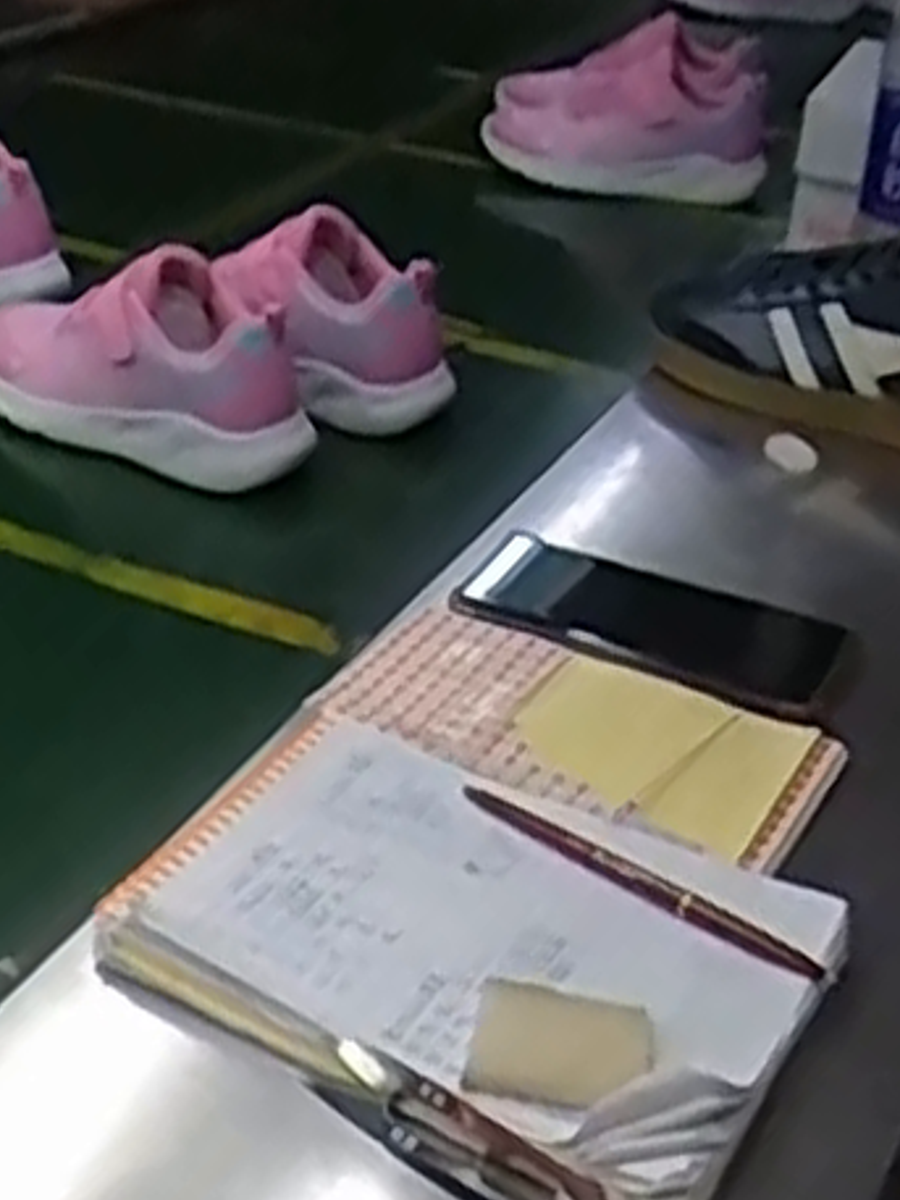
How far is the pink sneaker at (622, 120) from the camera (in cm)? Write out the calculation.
Edges: (480, 131), (766, 156)
Physical size parallel to the image plane ≈ 22.4 cm
Size in pixels = √((766 − 480)² + (156 − 131)²) = 287 px
Focal length ≈ 1720 px
Distance from the camera = focal length × physical size / size in pixels = 1720 × 22.4 / 287 = 134.2 cm
